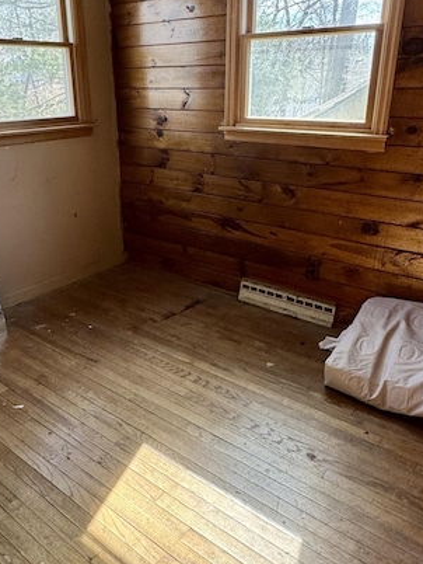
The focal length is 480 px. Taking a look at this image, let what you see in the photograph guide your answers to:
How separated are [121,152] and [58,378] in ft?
5.96

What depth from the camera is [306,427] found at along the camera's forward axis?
207 cm

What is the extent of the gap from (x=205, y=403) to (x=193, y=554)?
0.73 metres

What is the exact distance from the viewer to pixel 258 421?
82.0 inches

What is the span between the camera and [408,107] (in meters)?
2.27

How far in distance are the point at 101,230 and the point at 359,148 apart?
76.0 inches

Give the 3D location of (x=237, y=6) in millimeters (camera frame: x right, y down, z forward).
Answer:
(130, -1512, 2580)

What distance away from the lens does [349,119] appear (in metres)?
2.46

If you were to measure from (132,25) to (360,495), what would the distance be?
2.94 meters

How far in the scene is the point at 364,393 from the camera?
2.17 m

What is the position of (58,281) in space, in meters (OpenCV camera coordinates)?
(-1.09, -0.01, 3.30)

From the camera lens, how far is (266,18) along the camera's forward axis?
2557 mm

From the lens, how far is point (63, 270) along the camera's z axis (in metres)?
3.32

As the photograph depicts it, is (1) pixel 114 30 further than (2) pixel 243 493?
Yes

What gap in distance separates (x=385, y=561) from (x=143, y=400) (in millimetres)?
1116

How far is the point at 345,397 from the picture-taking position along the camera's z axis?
7.38ft

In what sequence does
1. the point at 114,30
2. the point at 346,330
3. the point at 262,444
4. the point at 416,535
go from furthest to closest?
the point at 114,30, the point at 346,330, the point at 262,444, the point at 416,535

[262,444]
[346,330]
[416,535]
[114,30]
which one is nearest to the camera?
[416,535]

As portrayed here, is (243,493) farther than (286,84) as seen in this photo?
No

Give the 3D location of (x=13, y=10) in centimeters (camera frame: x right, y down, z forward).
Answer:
(-114, -155, 261)

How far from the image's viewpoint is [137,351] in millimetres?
2569

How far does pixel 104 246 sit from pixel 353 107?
2.01 meters

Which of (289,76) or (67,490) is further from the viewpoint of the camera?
(289,76)
